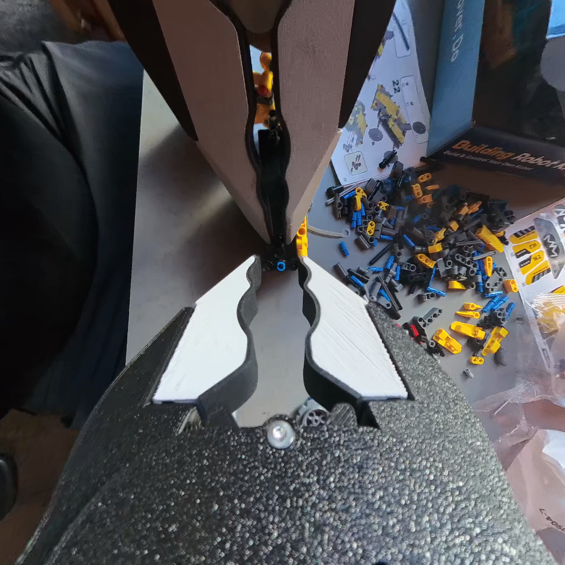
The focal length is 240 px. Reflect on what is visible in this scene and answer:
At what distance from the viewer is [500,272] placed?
0.274m

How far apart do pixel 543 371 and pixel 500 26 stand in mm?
384

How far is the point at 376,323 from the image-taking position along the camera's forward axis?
0.087 meters

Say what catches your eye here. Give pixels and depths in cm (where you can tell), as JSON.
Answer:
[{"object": "instruction booklet", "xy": [382, 107], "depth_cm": 25.4}, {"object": "blue box", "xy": [458, 76], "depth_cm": 22.8}, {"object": "yellow beam", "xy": [302, 235]}]

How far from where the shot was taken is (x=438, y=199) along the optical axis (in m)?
0.263

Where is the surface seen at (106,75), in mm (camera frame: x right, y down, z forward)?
(-213, -251, 287)

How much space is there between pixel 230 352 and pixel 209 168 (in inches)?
8.33

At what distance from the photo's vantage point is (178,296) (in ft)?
0.750

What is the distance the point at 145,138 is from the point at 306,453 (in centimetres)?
27.6

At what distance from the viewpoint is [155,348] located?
76mm

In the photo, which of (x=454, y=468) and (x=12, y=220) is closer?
(x=454, y=468)

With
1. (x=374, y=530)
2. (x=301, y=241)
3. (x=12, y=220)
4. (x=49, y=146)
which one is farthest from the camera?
(x=49, y=146)

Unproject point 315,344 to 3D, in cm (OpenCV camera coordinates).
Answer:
(1.1, 2.1, 7.8)

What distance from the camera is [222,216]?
23.4 centimetres

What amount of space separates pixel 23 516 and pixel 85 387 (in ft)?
3.459

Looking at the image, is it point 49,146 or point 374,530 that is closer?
point 374,530

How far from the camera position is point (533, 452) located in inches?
9.79

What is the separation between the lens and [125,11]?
0.247 ft
